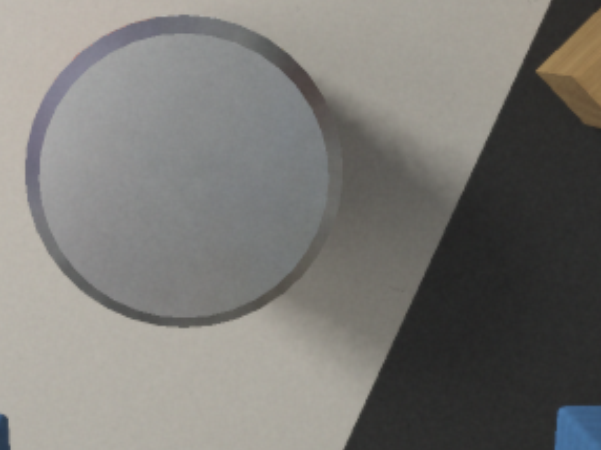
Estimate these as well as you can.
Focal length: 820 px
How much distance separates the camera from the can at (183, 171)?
Approx. 18.5 centimetres
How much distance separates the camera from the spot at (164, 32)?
Approx. 17.7 centimetres
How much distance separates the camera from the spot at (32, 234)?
Approx. 29.3 centimetres
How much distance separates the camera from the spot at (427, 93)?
Approx. 30.0 centimetres
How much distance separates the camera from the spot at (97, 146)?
Approx. 18.1 centimetres
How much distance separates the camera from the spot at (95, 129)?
Approx. 18.0 centimetres
